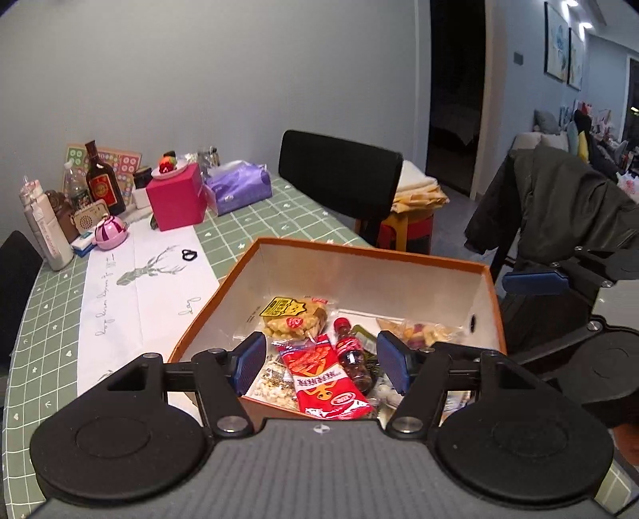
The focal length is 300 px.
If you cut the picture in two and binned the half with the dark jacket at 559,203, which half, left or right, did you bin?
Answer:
right
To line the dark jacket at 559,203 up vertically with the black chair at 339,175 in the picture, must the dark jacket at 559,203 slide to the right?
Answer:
no
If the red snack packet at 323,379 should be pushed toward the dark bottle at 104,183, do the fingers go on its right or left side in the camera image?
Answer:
right
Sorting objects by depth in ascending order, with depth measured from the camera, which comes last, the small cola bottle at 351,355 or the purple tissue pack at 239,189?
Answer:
the purple tissue pack
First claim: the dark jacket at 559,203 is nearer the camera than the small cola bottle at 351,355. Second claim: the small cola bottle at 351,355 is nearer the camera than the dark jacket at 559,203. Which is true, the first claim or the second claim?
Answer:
the second claim
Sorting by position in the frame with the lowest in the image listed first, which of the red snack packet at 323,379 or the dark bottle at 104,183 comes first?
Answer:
the red snack packet
